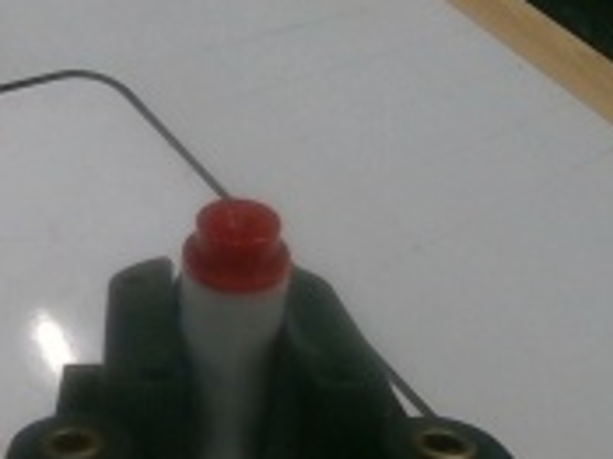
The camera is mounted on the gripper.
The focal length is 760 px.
true distance point (352, 439) to point (530, 390) ... 18.4 cm
point (355, 61) depth ... 35.0 cm
point (530, 390) observed depth ... 24.7 cm
point (509, 162) range from camera ... 33.3 cm
point (352, 439) depth from viewpoint ... 7.6 cm
